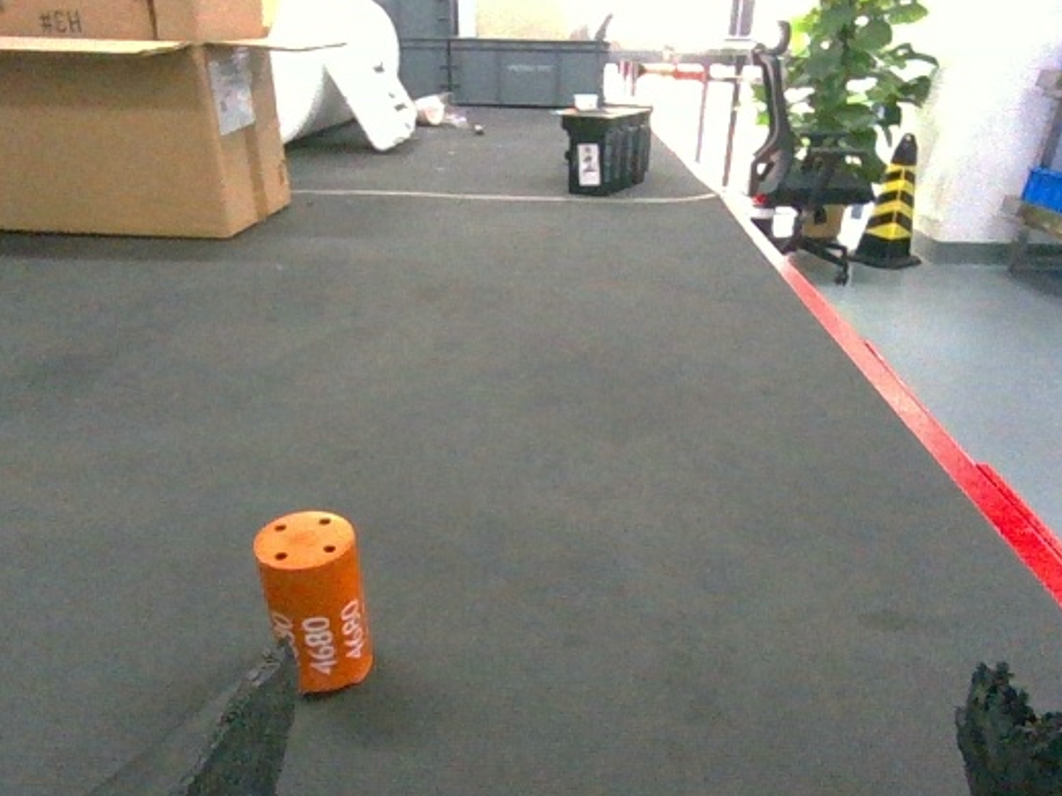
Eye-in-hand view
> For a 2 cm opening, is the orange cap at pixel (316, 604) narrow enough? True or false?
false
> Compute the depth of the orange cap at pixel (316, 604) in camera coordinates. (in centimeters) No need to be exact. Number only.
36
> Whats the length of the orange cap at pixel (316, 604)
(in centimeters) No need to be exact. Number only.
9
